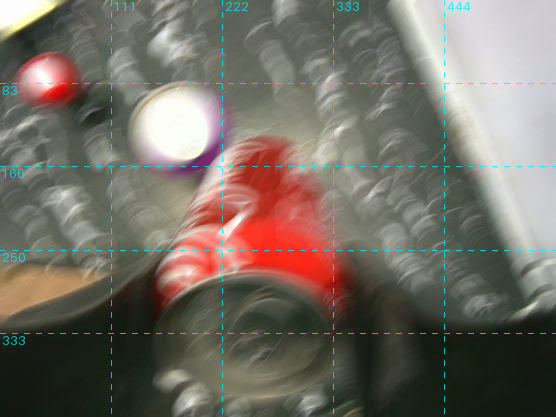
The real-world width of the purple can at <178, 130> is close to 2.4 in.
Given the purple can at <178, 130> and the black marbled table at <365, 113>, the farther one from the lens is the black marbled table.
